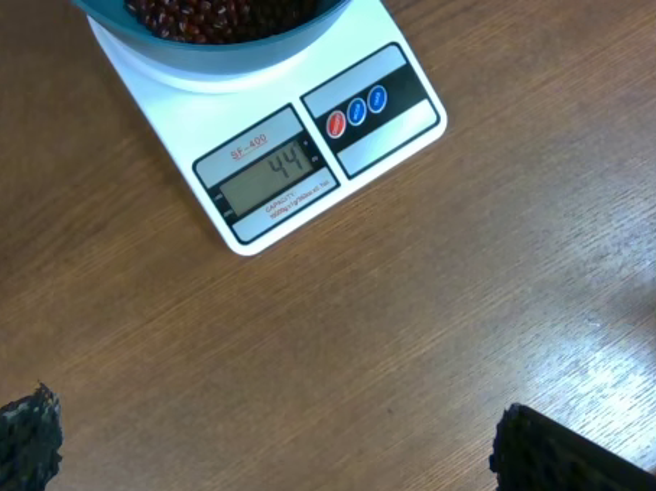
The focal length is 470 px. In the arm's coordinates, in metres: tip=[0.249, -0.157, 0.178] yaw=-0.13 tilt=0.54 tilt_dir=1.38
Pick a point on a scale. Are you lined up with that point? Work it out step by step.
Scale: at (282, 135)
Spot straight below the gripper: (272, 344)
Error right in the image ≈ 0.004 m
Error up in the image ≈ 0.121 m
Image right, in the arm's axes = (cos(yaw), sin(yaw)) = (cos(-0.13), sin(-0.13)) = (0.992, -0.130)
Image up, in the arm's axes = (-sin(yaw), cos(yaw)) = (0.130, 0.992)
Move = error right × image right + error up × image up = 0.004 × (0.992, -0.130) + 0.121 × (0.130, 0.992) = (0.020, 0.120) m
Goal = tip + move = (0.249, -0.157) + (0.020, 0.120) = (0.269, -0.037) m
Distance to move = √(0.020² + 0.120²) = 0.122 m
Lined up (within 0.02 m)? 0.122 ≥ 0.02, so no
